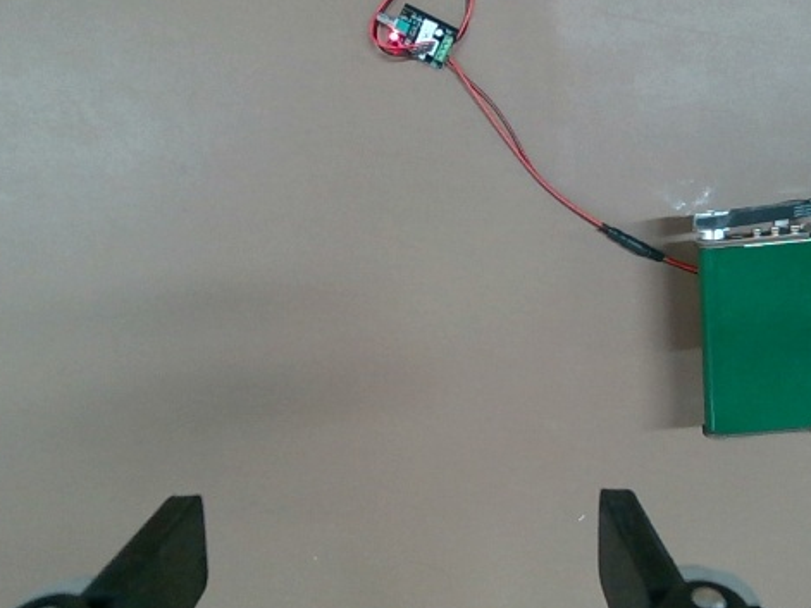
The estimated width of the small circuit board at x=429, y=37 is 3.5 cm.
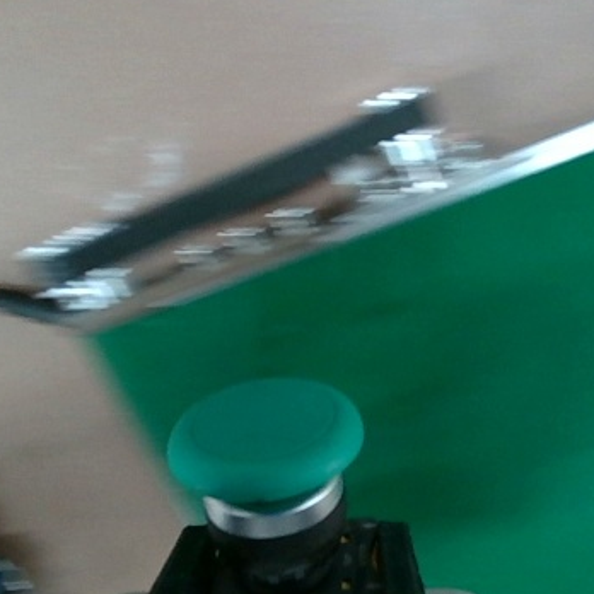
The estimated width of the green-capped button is 3.9 cm.
